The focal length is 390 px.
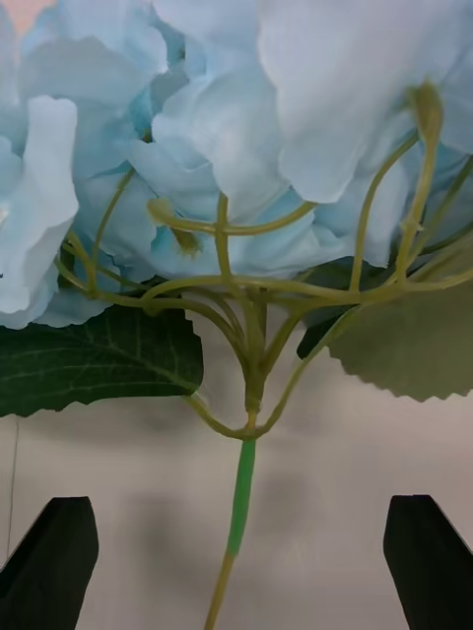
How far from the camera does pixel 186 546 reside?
0.439 feet

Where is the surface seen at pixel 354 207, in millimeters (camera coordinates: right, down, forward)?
(22, -19, 69)

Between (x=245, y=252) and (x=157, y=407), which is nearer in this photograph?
(x=245, y=252)

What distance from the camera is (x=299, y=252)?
0.070 metres

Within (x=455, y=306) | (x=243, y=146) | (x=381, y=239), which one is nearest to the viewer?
(x=243, y=146)

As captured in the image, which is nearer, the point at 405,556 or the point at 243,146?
the point at 243,146

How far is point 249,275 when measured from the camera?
0.248ft

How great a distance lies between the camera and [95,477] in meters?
0.133

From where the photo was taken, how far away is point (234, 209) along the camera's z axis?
6.0 cm

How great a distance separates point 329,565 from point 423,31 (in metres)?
0.149

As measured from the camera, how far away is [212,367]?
0.425 ft

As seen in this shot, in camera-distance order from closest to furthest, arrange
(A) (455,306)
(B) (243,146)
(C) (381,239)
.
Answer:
(B) (243,146) < (C) (381,239) < (A) (455,306)

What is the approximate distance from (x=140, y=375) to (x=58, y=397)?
0.78 inches

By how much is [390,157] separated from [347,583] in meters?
0.139

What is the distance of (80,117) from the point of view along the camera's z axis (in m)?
0.069

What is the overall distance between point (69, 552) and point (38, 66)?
0.101 meters

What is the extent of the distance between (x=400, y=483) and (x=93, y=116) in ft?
0.455

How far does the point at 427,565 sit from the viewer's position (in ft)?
0.271

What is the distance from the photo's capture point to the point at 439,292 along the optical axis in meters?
0.121

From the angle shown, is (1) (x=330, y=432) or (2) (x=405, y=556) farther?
(1) (x=330, y=432)

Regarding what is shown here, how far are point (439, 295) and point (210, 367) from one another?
0.076 meters

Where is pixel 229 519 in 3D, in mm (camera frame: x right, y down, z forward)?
(-1, 70, 133)

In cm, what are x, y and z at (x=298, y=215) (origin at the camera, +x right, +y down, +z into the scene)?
(1.1, -1.6, 6.2)
